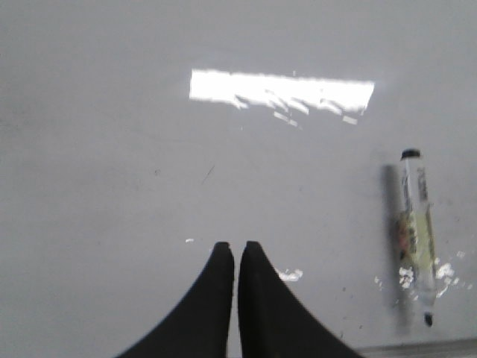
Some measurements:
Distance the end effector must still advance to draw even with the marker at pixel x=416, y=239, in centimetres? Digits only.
13.8
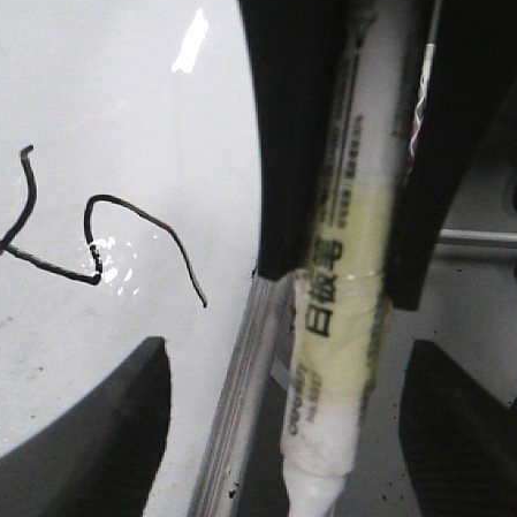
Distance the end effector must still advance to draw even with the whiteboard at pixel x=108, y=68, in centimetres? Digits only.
19.6
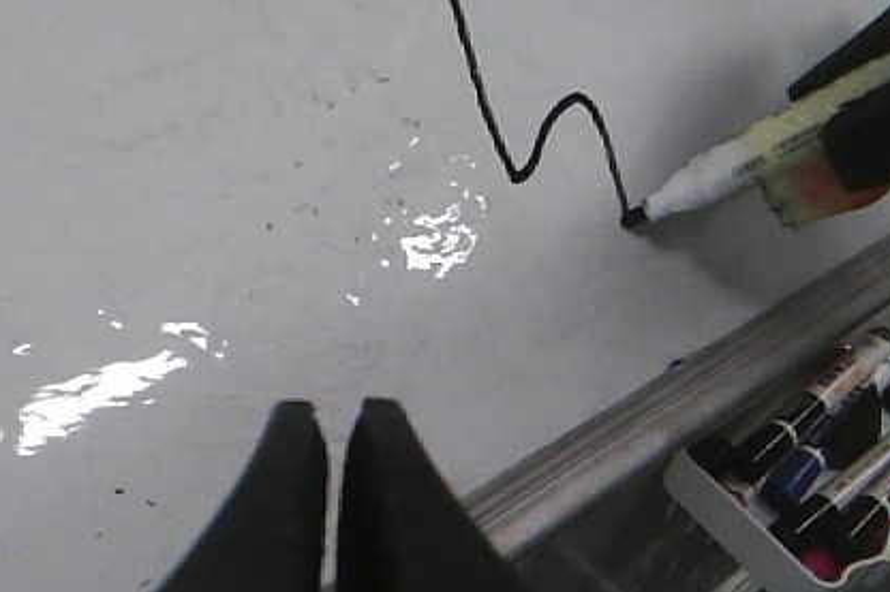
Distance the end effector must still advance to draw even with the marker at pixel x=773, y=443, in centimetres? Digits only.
32.6
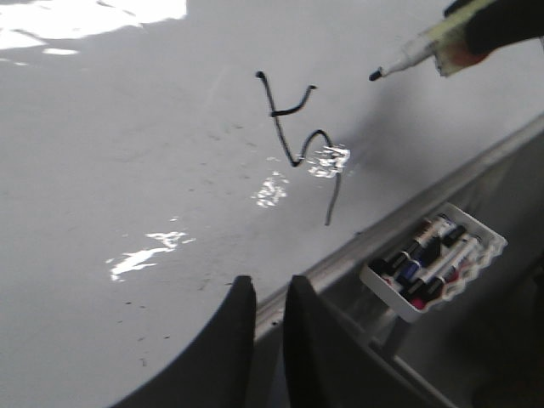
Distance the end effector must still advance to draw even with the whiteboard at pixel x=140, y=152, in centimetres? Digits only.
13.3
